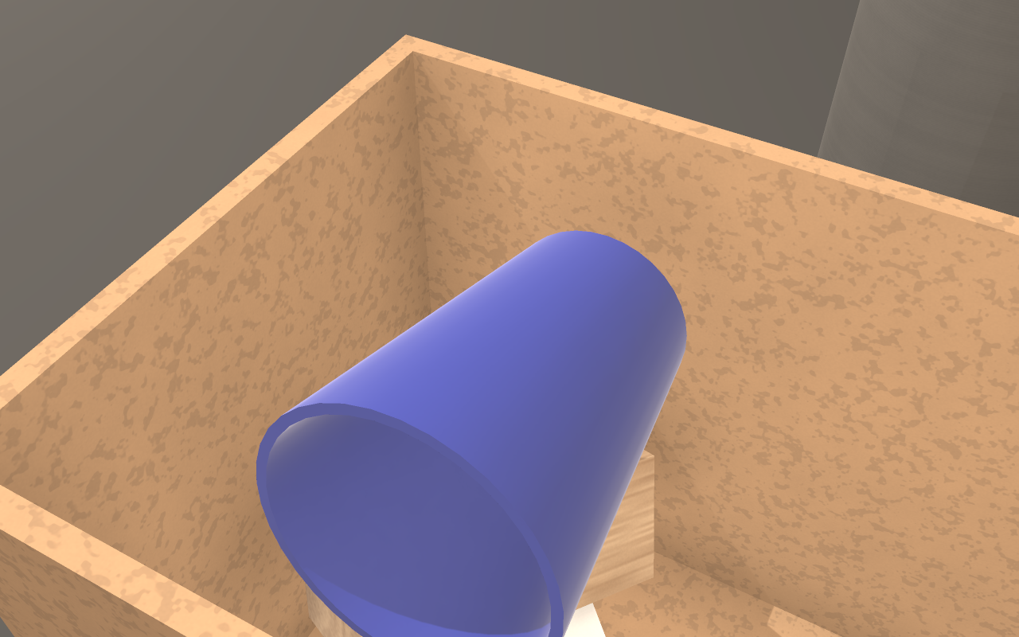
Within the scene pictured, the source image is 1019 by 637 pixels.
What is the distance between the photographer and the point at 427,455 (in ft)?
0.953

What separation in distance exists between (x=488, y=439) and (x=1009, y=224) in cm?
15.8

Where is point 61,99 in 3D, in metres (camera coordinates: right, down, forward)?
(-0.307, -0.150, 0.697)

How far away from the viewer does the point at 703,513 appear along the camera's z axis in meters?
0.413

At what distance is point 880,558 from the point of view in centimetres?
37.8

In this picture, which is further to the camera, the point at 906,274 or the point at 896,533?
the point at 896,533

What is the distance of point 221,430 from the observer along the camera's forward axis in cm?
30.8

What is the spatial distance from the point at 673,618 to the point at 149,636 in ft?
0.896

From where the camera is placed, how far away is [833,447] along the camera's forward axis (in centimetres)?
35.3

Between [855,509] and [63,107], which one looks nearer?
[855,509]

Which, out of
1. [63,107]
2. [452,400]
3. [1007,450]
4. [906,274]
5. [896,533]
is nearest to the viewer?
[452,400]

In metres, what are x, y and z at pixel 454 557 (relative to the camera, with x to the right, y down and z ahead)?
(-0.015, 0.065, 0.277)

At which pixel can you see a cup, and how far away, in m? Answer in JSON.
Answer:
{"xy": [513, 415], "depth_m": 0.220}

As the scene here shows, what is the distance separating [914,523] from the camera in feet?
1.172

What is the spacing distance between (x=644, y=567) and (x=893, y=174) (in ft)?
0.530

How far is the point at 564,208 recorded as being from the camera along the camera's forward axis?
342 millimetres

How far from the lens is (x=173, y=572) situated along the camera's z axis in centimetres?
31.1

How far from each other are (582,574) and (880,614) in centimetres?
22.5
